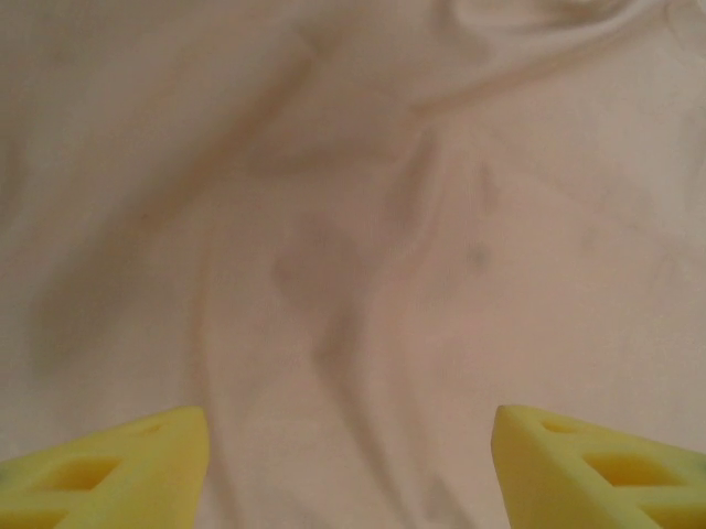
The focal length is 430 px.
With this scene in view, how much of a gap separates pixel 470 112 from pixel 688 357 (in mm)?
163

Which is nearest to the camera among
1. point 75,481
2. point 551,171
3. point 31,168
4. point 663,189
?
point 75,481

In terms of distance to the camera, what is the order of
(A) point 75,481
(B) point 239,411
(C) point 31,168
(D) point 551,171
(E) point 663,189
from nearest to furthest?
(A) point 75,481 → (C) point 31,168 → (B) point 239,411 → (D) point 551,171 → (E) point 663,189

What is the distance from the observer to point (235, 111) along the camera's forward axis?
0.137 metres

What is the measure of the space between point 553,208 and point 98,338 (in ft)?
0.568

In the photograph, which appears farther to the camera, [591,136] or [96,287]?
[591,136]

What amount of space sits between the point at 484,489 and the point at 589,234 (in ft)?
0.379

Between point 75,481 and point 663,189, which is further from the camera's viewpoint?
point 663,189

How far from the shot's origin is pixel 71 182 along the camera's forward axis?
12.3cm

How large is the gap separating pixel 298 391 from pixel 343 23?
127mm

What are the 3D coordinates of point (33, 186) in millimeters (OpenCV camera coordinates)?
(-88, -22, 120)

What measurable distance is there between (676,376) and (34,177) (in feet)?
0.894

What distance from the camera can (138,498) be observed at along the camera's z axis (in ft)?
0.206

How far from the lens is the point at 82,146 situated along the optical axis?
12.4 cm

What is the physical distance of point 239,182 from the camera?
13.8cm

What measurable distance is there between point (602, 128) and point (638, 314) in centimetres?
8.6

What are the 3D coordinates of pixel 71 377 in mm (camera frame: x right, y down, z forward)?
(-81, 33, 125)

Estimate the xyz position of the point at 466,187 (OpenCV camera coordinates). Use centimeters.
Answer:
(4.6, -3.0, 16.5)

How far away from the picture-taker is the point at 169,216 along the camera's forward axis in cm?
13.2

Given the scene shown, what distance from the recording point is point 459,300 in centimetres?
16.6

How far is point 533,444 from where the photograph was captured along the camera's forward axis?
0.237 ft

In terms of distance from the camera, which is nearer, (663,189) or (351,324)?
(351,324)

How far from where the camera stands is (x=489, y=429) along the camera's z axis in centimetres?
17.3
